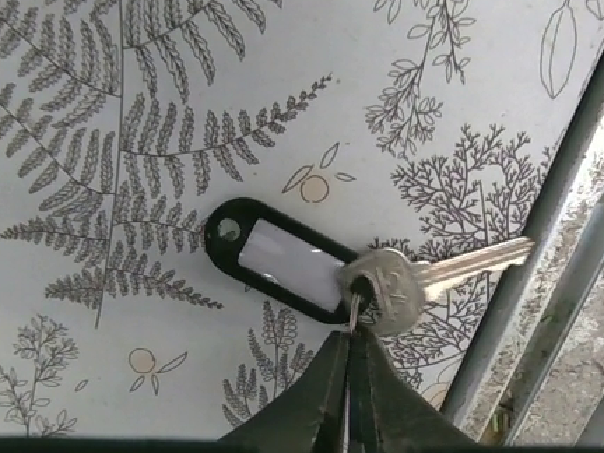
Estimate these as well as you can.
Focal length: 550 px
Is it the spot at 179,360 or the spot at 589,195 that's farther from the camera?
the spot at 179,360
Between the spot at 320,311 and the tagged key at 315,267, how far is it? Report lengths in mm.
13 mm
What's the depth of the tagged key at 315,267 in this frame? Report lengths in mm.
149 mm
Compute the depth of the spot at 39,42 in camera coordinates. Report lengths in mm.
141 mm
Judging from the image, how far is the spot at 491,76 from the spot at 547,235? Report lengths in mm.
44 mm
